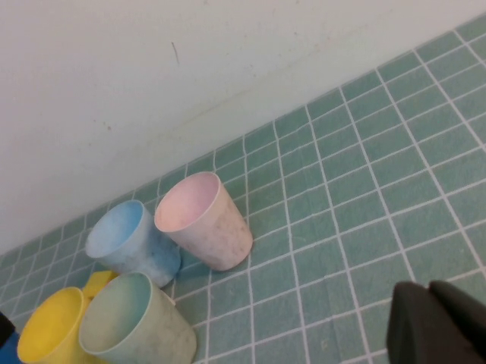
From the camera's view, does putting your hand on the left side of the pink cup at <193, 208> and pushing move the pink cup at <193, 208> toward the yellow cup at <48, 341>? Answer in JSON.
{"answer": "no"}
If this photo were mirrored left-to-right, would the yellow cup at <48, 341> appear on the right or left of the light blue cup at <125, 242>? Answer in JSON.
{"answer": "right"}
